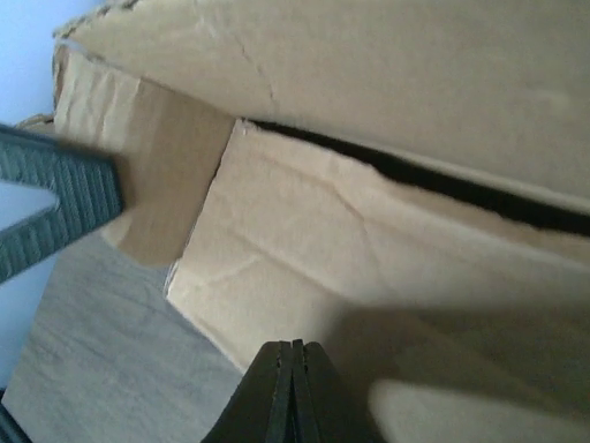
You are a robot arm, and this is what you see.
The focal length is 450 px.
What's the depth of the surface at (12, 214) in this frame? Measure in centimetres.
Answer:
approximately 59.6 cm
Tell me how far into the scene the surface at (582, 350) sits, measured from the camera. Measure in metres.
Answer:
approximately 0.066 m
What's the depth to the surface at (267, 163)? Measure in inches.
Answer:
approximately 4.7 in
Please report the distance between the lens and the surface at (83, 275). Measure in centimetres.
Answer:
approximately 53.6 cm
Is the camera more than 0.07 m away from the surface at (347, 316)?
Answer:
yes
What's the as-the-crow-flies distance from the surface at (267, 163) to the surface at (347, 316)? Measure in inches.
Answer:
approximately 1.9 in
